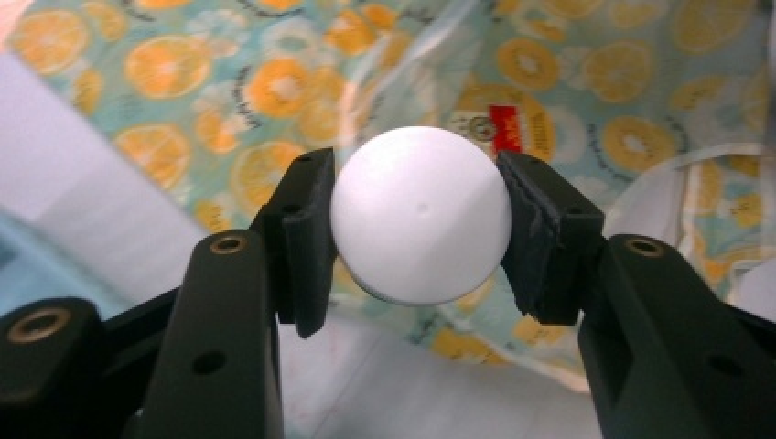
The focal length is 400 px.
depth to the white ball = 0.078 meters
the white ball physical width = 0.037 meters
